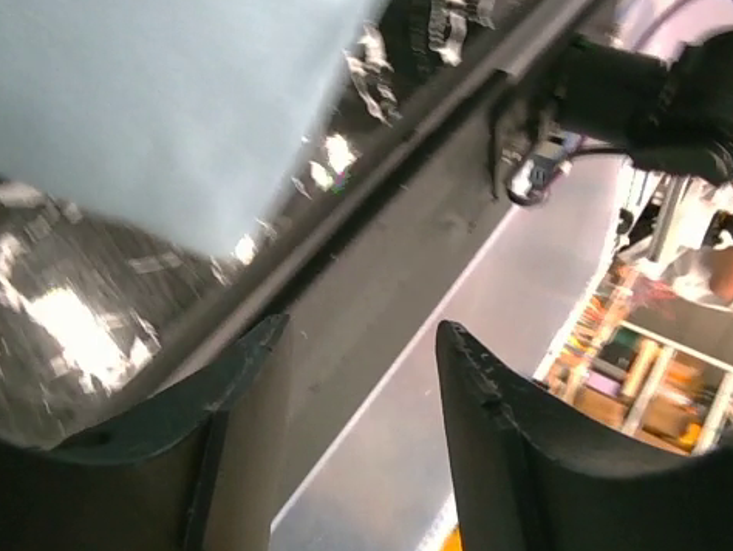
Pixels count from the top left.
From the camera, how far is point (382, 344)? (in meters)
0.365 meters
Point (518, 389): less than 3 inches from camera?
No
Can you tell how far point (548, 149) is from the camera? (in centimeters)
44.1 centimeters
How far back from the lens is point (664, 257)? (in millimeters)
1474 millimeters
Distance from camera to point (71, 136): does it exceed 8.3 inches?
No
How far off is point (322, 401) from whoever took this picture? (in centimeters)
33.0 centimeters
